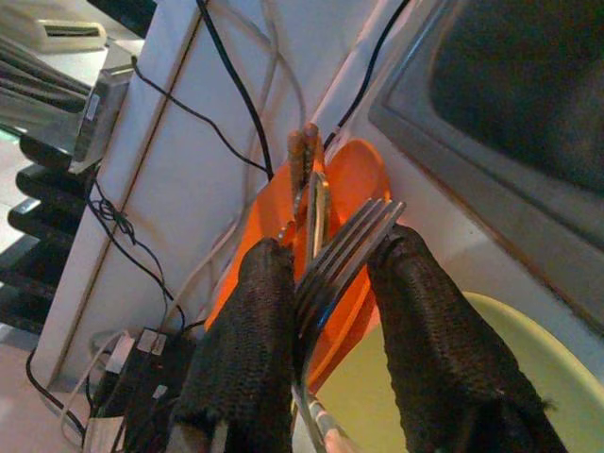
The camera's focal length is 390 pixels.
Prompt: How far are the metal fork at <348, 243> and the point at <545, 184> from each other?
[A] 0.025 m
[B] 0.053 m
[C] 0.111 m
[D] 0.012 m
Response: [C]

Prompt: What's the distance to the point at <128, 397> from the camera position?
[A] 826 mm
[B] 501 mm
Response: [B]

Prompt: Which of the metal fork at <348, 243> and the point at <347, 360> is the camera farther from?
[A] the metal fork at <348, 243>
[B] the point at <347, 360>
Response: [B]

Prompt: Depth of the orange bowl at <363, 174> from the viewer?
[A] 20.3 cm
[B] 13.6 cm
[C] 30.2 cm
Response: [C]

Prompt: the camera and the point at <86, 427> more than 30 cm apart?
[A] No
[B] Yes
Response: [B]

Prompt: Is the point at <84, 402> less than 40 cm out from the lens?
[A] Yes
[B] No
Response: [B]

